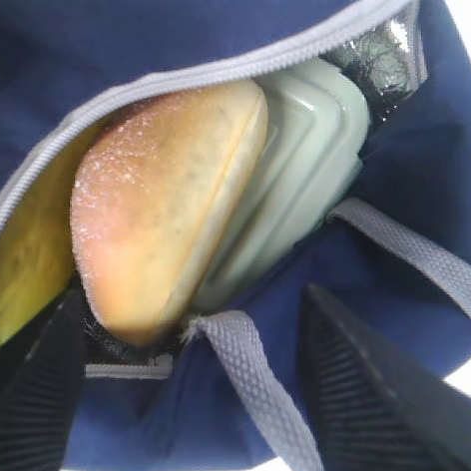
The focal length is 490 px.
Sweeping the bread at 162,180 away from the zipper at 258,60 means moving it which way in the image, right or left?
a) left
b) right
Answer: a)
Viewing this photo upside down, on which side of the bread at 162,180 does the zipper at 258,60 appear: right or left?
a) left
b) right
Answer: a)
